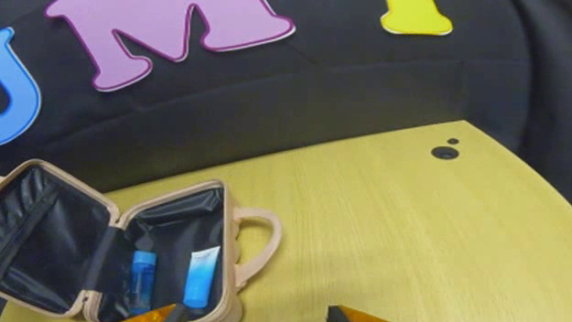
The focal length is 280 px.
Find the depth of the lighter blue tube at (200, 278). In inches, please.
about 13.7 in
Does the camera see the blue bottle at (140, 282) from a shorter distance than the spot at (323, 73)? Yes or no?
yes
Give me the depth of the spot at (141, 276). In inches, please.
about 14.4 in
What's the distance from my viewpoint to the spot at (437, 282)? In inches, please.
about 10.4 in
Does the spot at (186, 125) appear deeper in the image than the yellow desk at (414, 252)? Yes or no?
yes
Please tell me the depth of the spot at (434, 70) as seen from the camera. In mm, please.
about 493 mm
